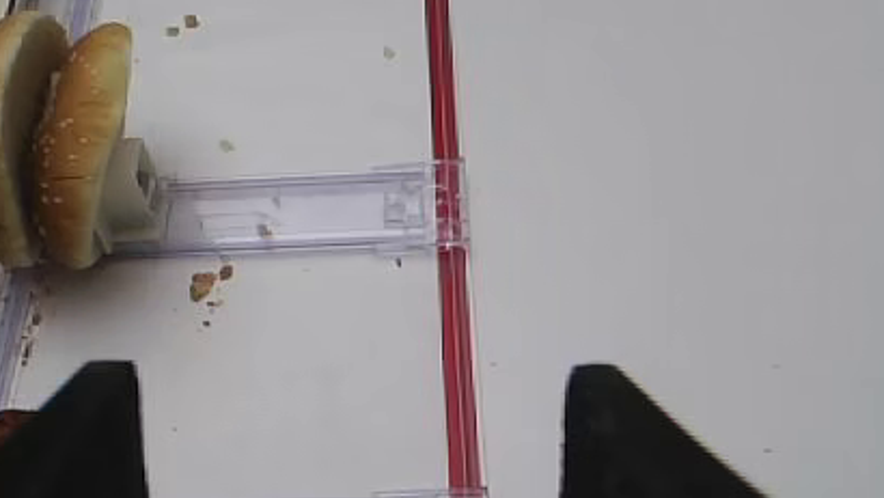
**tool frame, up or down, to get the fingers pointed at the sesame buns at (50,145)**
It's down in the gripper's frame.

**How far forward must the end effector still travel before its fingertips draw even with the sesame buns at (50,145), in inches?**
That'd be 8.4 inches.

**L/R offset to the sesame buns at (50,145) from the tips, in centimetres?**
9.5 centimetres to the left, roughly.

